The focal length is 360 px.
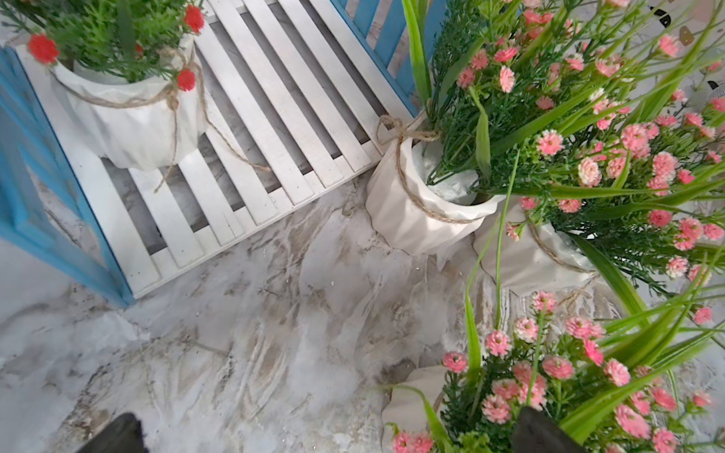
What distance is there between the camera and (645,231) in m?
0.22

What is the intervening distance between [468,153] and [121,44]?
0.20 meters

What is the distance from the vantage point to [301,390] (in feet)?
0.85

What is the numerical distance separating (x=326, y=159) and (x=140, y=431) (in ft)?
0.80

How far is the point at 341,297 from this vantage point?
28.9 centimetres

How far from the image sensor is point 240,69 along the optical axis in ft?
1.05

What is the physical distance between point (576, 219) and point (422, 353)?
0.461 ft

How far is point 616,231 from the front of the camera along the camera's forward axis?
23.7 centimetres

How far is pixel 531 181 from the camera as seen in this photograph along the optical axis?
19.5cm

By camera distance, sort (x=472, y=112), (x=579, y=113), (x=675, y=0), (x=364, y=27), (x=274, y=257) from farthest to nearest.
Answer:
1. (x=675, y=0)
2. (x=364, y=27)
3. (x=274, y=257)
4. (x=472, y=112)
5. (x=579, y=113)

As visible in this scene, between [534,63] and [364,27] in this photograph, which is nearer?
[534,63]

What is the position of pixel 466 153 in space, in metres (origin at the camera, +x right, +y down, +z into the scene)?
(0.063, -0.042, 0.233)

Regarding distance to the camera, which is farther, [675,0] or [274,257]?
[675,0]

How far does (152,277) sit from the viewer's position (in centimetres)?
23.5

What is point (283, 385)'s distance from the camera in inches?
10.06

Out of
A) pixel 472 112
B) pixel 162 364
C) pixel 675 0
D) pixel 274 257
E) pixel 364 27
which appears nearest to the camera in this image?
pixel 472 112

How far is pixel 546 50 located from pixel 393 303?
193mm

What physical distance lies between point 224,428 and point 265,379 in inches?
1.49

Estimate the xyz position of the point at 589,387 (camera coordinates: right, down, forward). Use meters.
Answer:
(0.090, 0.060, 0.157)

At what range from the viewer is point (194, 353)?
0.803 feet

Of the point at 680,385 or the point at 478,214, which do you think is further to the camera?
the point at 680,385

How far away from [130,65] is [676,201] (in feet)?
0.94

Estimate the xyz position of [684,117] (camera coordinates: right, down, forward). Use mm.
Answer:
(177, -57, 219)
